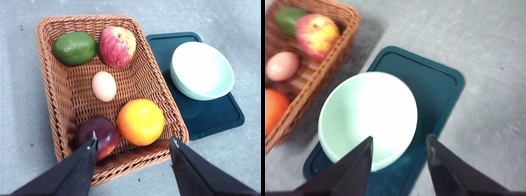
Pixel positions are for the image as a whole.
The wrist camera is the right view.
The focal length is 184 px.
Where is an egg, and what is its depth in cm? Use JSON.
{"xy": [281, 65], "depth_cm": 31.7}
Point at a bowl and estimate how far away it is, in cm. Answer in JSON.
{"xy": [366, 118], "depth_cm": 29.2}
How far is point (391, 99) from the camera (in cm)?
27.9
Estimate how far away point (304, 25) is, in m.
0.292
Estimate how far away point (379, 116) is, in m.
0.290
